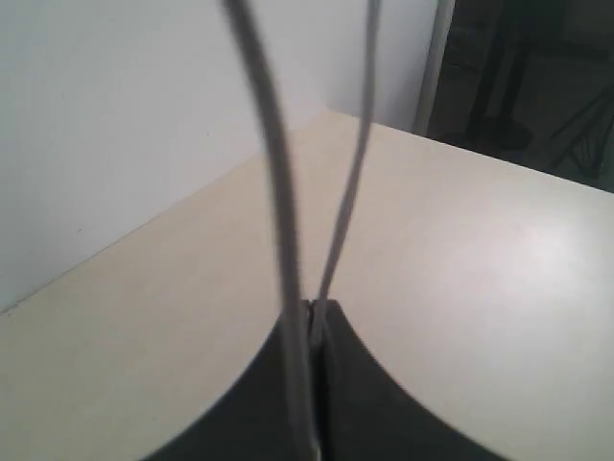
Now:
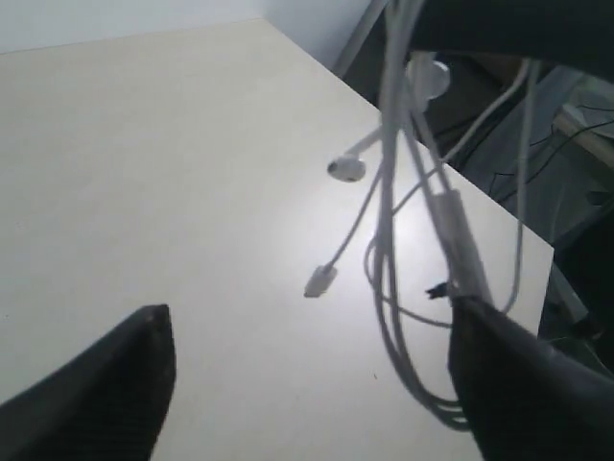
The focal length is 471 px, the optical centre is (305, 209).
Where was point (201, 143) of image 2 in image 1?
[299, 267]
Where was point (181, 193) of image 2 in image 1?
hidden
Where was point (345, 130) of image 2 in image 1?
[445, 194]
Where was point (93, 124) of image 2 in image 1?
[195, 286]
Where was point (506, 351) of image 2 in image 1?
on the gripper
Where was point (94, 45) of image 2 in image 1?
[182, 204]
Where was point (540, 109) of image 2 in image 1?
out of view
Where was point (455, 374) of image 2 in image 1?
on the gripper
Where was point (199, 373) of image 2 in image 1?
out of view
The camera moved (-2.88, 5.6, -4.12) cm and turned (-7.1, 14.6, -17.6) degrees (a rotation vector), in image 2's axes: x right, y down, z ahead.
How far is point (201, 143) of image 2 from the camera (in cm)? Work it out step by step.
In image 1: (299, 267)
Lens distortion: small
Corrected for the turn = (299, 267) rotated by (7.1, -14.6, 17.6) degrees = (169, 187)
Shift in y = 187 - 143 = 44 px
Pixels from centre = 187 - 209 = -22 px
Depth = (focal length × move down - pixels from centre × move ahead) / shift = (471 × 5.6 - (-22) × (-4.12)) / 44 = (2637.6 - 90.64) / 44 = 2546.96 / 44 = 57.9 cm
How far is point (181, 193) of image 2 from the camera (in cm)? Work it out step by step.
In image 1: hidden, so can't triangulate
Depth ≈ 51.0 cm
